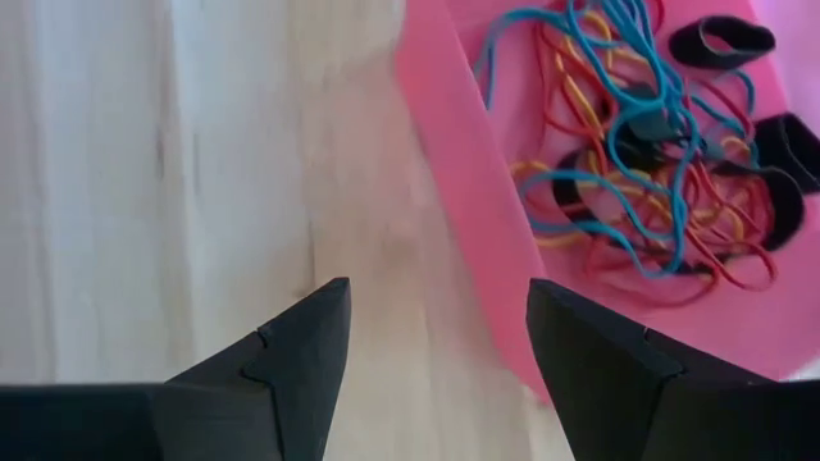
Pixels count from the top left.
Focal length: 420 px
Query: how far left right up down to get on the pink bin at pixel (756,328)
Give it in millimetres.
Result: 184mm to the right, 78mm down
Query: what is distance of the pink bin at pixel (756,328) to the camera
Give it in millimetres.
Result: 231mm
